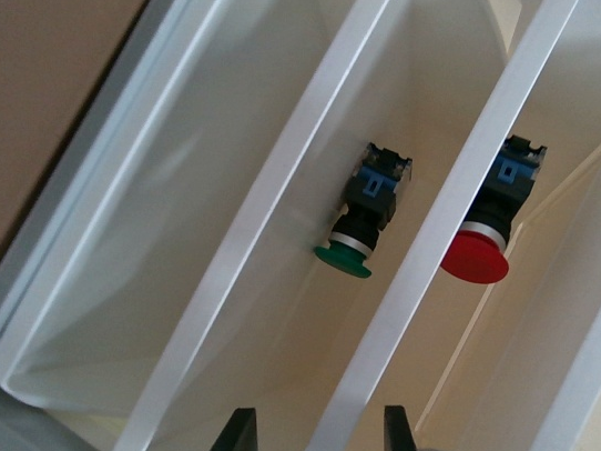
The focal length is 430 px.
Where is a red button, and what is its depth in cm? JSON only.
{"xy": [474, 259], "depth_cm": 21.0}
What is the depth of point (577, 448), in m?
0.249
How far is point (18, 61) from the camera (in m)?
0.148
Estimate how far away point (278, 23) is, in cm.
21.8
